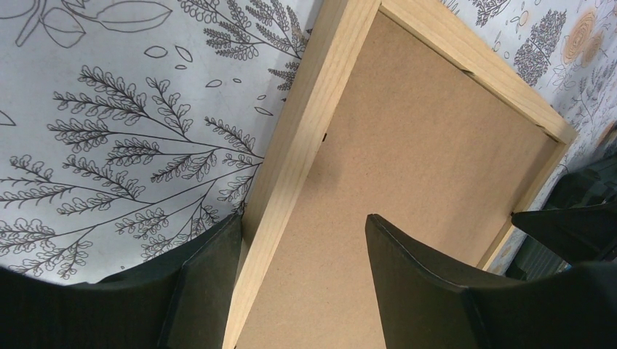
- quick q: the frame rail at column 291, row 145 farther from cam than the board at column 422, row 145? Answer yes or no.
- No.
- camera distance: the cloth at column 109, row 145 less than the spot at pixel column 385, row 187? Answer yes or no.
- Yes.
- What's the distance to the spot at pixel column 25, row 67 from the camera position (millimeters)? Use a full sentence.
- Along the camera's viewing axis, the spot at pixel column 25, row 67 is 86 mm out.
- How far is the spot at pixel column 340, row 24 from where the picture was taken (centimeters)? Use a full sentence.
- The spot at pixel column 340, row 24 sits 11.9 cm from the camera.
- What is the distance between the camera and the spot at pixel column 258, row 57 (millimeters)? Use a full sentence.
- In this image, the depth of the spot at pixel column 258, row 57 is roughly 119 mm.
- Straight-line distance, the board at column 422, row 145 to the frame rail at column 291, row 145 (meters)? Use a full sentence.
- As the crow flies, the board at column 422, row 145 to the frame rail at column 291, row 145 is 0.100 m.
